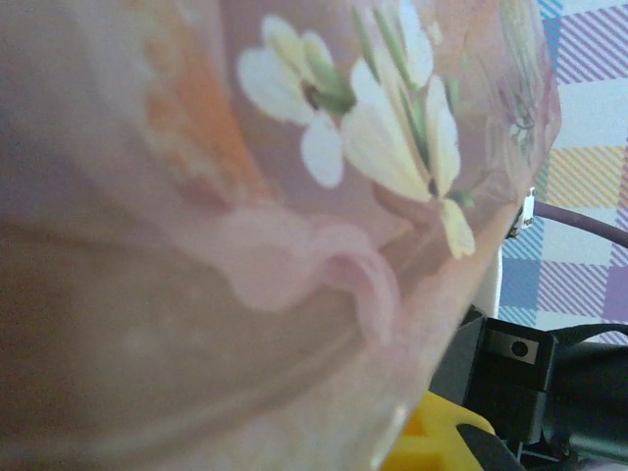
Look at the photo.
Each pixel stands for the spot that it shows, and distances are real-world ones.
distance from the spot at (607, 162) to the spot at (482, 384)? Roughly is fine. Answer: 541 mm
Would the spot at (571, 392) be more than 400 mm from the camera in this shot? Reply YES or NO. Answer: NO
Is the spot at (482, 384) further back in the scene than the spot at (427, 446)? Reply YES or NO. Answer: YES
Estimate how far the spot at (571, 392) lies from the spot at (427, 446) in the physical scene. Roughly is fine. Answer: 178 mm
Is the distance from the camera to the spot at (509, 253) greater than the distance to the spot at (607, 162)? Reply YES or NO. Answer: YES
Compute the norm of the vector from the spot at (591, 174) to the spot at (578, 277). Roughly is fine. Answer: 158 mm
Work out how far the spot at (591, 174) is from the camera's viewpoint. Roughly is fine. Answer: 550 mm
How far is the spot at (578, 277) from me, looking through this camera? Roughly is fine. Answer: 589 mm
